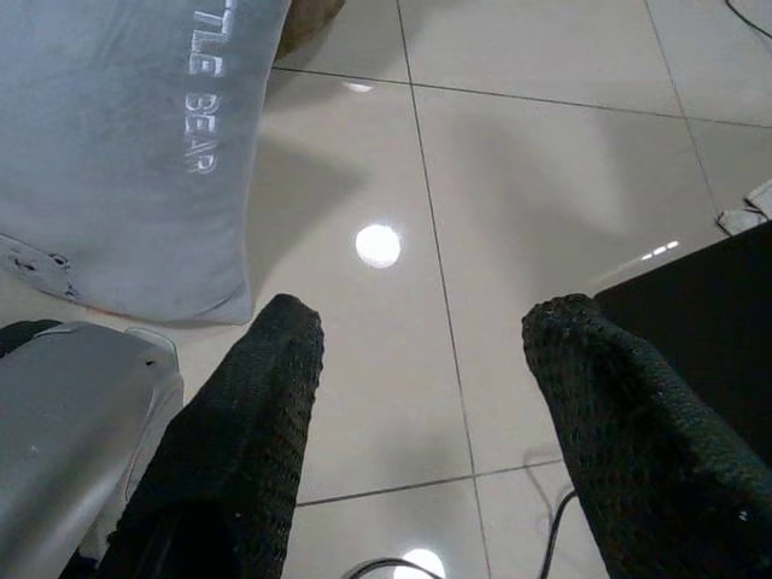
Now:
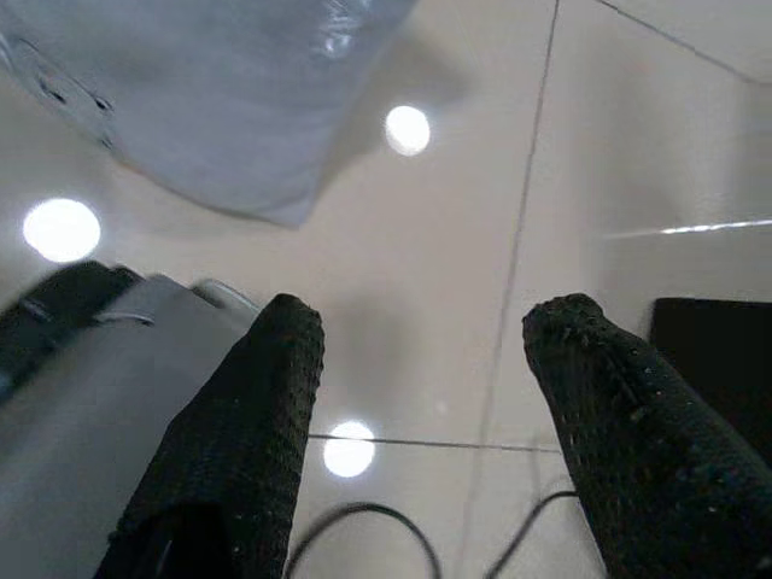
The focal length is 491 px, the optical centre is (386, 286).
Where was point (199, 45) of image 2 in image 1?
[112, 192]
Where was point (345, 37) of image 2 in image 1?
[210, 157]
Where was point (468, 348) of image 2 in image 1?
[431, 386]
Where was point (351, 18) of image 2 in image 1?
[208, 143]
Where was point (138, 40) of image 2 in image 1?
[71, 203]
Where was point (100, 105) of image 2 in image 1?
[59, 262]
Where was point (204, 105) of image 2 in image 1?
[130, 235]
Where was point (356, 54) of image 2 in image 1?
[225, 168]
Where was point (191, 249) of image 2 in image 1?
hidden
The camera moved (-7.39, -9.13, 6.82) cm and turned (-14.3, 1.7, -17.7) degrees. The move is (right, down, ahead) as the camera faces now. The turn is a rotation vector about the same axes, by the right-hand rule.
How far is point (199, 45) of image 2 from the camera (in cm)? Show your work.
In image 1: (112, 192)
Lens distortion: small
Corrected for the turn = (112, 192) rotated by (14.3, -1.7, 17.7) degrees = (129, -41)
Shift in y = -41 − 45 = -86 px
Pixels from centre = -41 − 286 = -327 px
Depth = (focal length × move down − pixels from centre × move ahead) ÷ shift = (491 × (-9.13) − (-327) × 6.82) ÷ (-86) = (-4482.83 − (-2230.14)) ÷ (-86) = -2252.69 ÷ (-86) = 26.2 cm
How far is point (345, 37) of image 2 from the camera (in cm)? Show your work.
In image 1: (210, 157)
Lens distortion: small
Corrected for the turn = (210, 157) rotated by (14.3, -1.7, 17.7) degrees = (246, -46)
Shift in x = 246 − 345 = -99 px
Pixels from centre = 246 − 386 = -140 px
Depth = (focal length × move right − pixels from centre × move ahead) ÷ shift = (491 × (-7.39) − (-140) × 6.82) ÷ (-99) = (-3628.49 − (-954.8)) ÷ (-99) = -2673.69 ÷ (-99) = 27.0 cm
